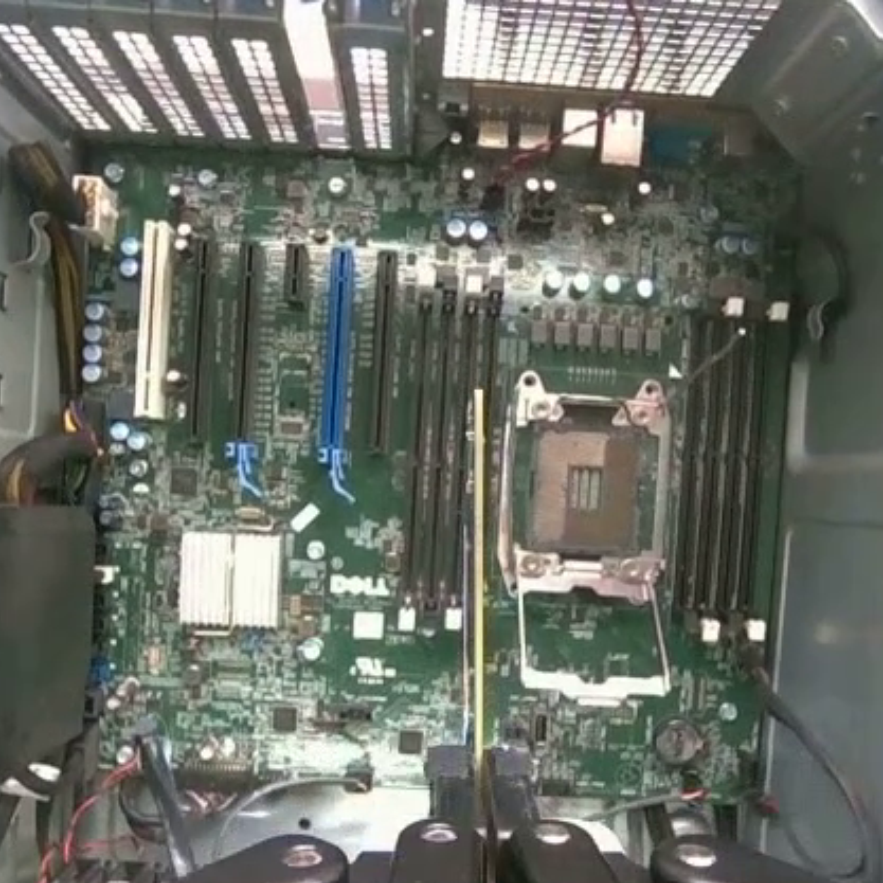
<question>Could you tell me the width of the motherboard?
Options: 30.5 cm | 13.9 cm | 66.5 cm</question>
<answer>30.5 cm</answer>
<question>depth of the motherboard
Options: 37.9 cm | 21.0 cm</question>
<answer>37.9 cm</answer>
